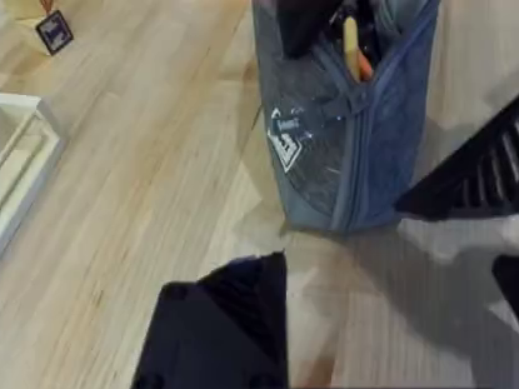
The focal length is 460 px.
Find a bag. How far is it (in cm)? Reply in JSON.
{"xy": [345, 124], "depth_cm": 23.0}
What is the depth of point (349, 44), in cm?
32.4
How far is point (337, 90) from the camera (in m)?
0.23
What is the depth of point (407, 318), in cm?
25.5
